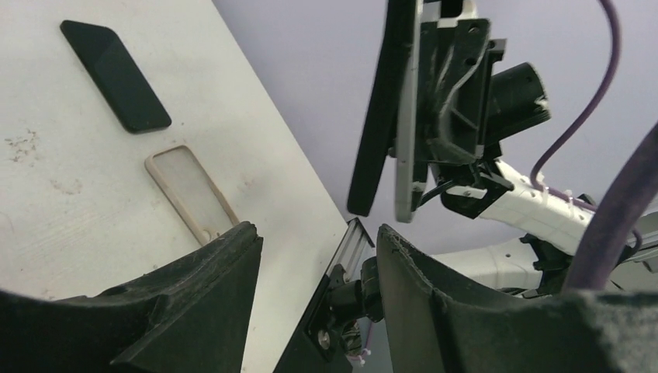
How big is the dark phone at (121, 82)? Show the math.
Real size: about 14.7 cm
Edge pixels: (83, 23), (151, 130)
Size in the image = sqrt((151 - 83)^2 + (130 - 23)^2) = 127 px
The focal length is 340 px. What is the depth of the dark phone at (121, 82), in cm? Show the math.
Distance from the camera = focal length * real size / size in the image = 340 * 14.7 / 127 = 39.4 cm
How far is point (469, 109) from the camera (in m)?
0.231
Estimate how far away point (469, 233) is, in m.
0.788
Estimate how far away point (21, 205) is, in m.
0.273
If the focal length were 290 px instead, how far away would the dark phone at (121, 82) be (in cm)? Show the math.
Distance from the camera = focal length * real size / size in the image = 290 * 14.7 / 127 = 33.6 cm
